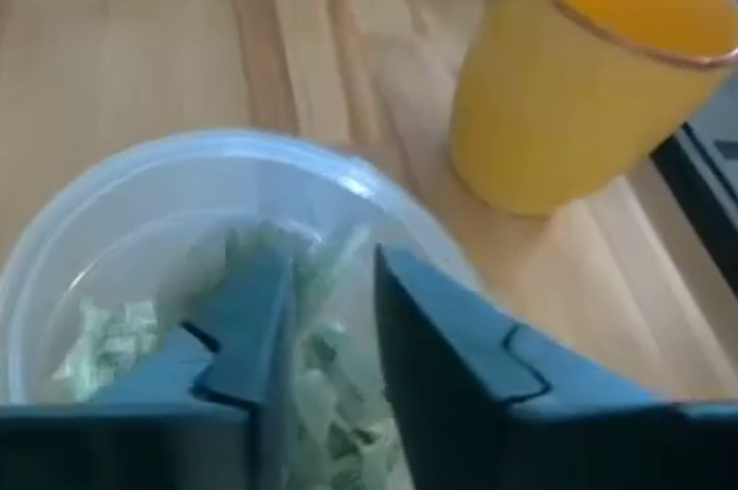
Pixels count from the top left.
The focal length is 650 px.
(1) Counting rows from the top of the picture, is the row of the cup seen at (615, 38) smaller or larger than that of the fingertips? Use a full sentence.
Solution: The row number is smaller for the cup seen at (615, 38).
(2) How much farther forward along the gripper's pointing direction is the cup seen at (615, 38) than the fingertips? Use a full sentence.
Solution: Counting only the direction the gripper points, the cup seen at (615, 38) is ahead of the jaw tips by 108 mm.
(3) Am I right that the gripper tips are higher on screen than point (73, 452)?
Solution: Yes.
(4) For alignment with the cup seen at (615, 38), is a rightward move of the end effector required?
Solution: Yes.
